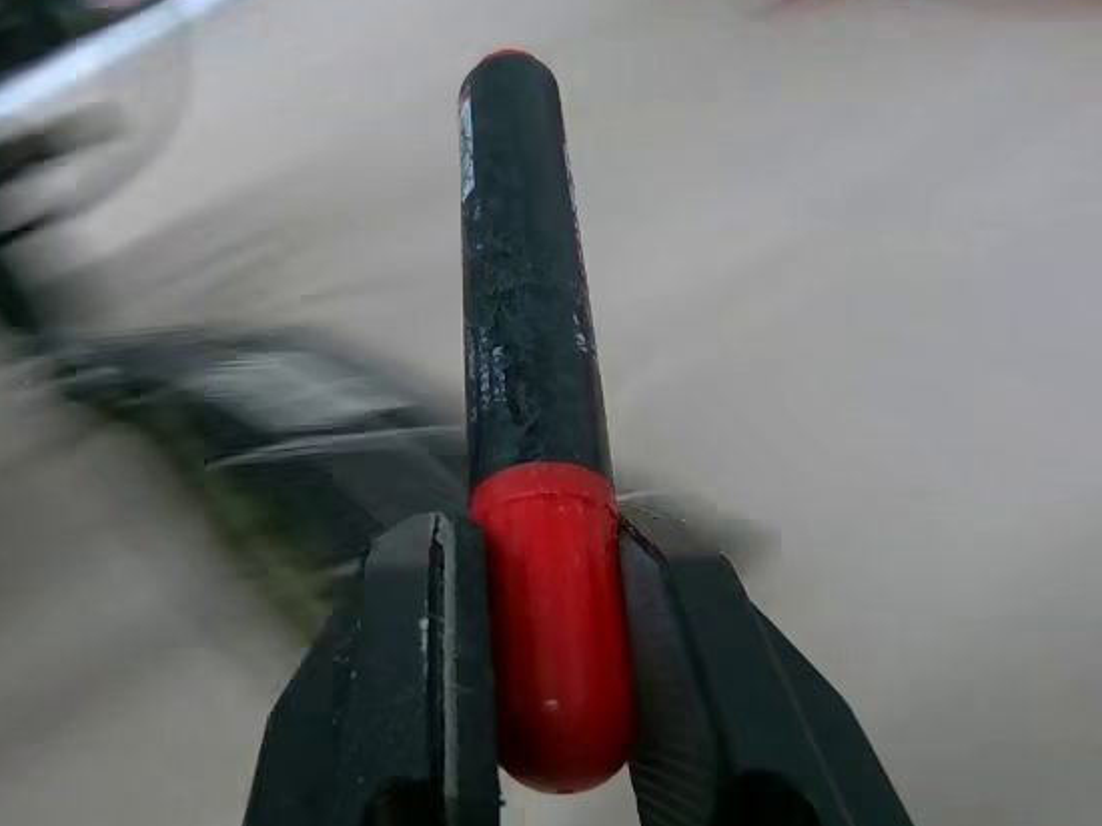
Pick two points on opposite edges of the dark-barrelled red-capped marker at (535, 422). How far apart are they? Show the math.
Real size ~ 1.7 cm
Edge pixels: (468, 430), (603, 414)
Size in pixels = sqrt((603 - 468)**2 + (430 - 414)**2) = 136 px
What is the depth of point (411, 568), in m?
0.08
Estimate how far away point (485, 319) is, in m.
0.11
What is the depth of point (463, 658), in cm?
6.7
